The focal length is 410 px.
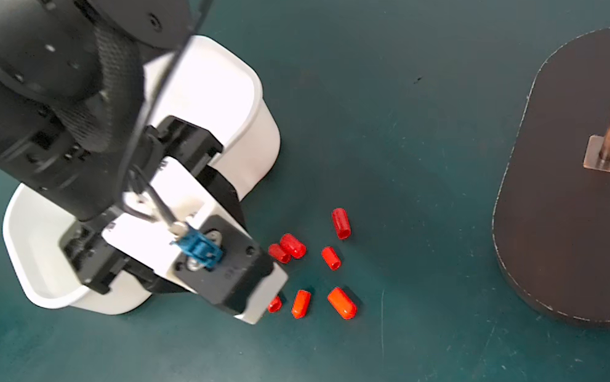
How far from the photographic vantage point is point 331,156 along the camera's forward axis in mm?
394

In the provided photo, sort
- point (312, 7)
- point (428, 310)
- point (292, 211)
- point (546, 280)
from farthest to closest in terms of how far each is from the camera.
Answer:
1. point (312, 7)
2. point (292, 211)
3. point (428, 310)
4. point (546, 280)

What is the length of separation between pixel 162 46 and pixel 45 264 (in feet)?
0.98

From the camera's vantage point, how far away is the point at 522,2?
1.321 ft

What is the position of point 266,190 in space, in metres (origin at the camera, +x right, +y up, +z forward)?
(-0.033, -0.002, 0.403)

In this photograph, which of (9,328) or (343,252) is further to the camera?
(9,328)

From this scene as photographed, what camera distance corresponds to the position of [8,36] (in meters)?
0.17

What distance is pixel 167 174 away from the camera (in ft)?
0.76

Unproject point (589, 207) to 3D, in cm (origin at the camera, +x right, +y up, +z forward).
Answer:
(19.1, -1.1, 26.0)

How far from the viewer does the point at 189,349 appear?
0.34 meters

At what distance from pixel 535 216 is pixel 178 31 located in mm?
239

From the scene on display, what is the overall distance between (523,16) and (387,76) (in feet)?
0.45

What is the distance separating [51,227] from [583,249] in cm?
47.1

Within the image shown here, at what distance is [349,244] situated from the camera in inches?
13.34

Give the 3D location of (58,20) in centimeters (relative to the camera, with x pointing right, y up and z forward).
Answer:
(-9.0, 5.7, 17.3)

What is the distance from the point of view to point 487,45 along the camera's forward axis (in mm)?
392

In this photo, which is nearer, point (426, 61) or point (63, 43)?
point (63, 43)

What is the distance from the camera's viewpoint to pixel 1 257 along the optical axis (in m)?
0.50

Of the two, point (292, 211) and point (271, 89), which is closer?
point (292, 211)

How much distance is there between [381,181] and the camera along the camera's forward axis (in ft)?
1.18

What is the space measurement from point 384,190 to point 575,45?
0.19 metres

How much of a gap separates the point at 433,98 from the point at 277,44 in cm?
21.2

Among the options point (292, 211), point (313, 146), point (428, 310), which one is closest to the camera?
point (428, 310)
